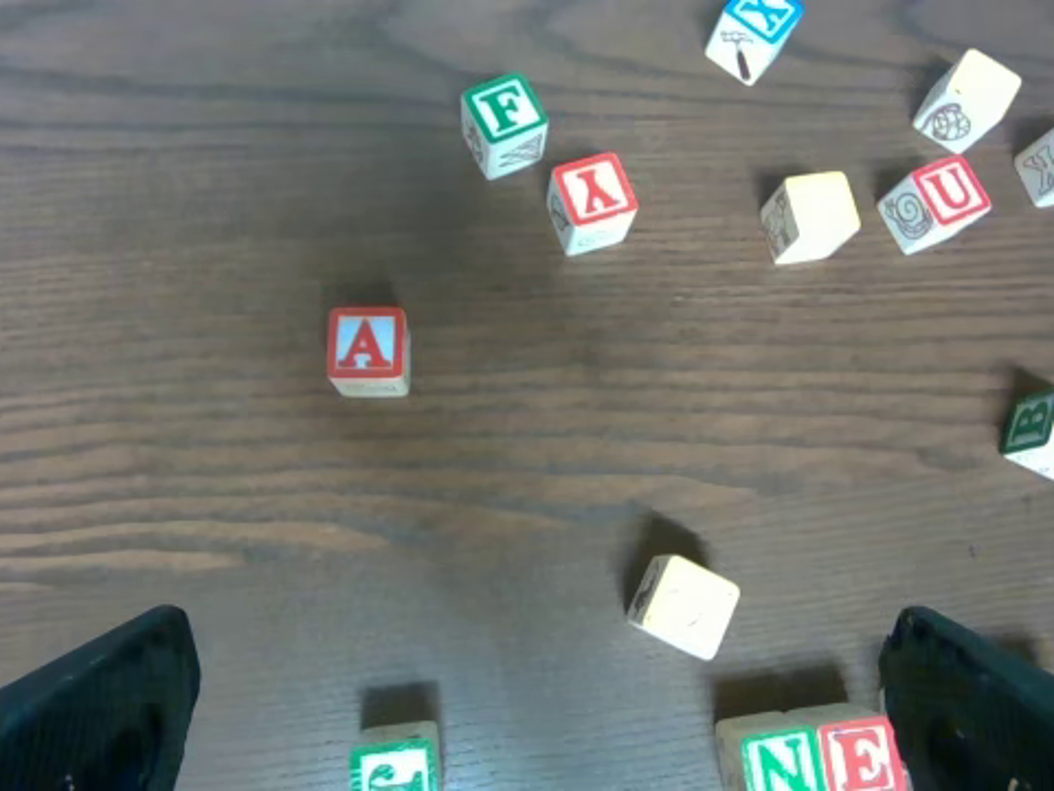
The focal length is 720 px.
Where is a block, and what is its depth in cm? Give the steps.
Location: (971, 97)
Edge pixels: (938, 83), (996, 122)
Apparent size = sqrt((996 - 938)^2 + (122 - 83)^2) = 70 px
True size: about 3.4 cm
Depth = focal length * true size / apparent size = 720 * 3.4 / 70 = 35.0 cm
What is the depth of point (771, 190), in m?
0.353
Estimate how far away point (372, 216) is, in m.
0.332
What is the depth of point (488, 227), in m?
0.335
